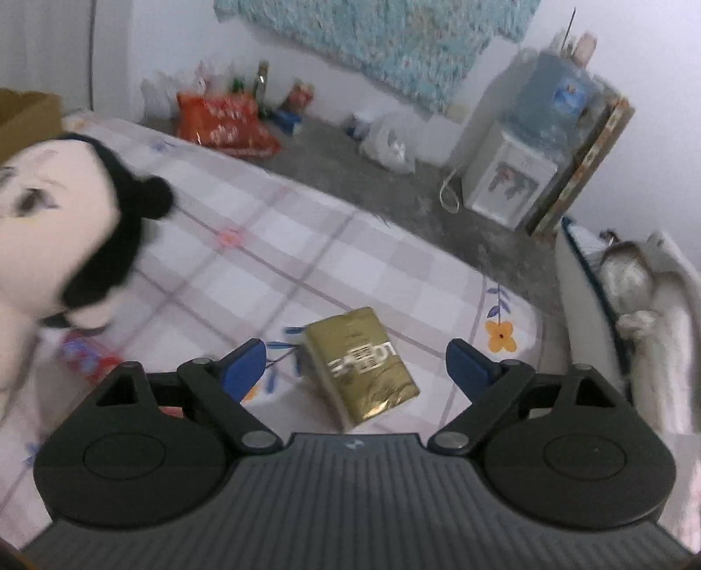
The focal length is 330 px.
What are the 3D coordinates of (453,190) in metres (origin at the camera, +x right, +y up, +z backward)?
(0.463, 0.361, -1.431)

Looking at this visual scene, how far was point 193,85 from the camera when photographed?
1150mm

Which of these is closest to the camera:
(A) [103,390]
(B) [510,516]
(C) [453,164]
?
(B) [510,516]

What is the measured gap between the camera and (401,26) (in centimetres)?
112.9

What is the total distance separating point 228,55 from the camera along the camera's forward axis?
4.401ft

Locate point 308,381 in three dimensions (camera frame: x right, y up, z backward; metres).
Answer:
(-0.030, -0.075, -0.210)

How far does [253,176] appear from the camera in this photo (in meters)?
0.340

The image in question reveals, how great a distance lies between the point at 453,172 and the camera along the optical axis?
1.493 meters

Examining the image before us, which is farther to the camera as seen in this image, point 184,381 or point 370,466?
point 184,381

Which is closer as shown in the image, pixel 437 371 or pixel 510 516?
pixel 510 516

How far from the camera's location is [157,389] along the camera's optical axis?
0.257 feet

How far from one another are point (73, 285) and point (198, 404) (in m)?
0.135

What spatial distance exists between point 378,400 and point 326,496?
149 mm

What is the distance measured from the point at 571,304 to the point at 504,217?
1228 millimetres

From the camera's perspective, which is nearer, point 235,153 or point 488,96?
point 235,153

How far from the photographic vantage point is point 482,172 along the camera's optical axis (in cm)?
128.2

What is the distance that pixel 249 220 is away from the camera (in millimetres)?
293

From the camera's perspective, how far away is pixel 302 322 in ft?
0.784

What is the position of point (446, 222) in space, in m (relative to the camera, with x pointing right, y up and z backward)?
(0.368, 0.185, -1.240)

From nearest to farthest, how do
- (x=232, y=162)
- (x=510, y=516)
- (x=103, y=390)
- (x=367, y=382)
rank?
(x=510, y=516) < (x=103, y=390) < (x=367, y=382) < (x=232, y=162)

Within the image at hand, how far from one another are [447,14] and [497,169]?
0.724m

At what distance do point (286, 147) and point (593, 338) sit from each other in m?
1.283

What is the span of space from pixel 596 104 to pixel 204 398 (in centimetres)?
155.9
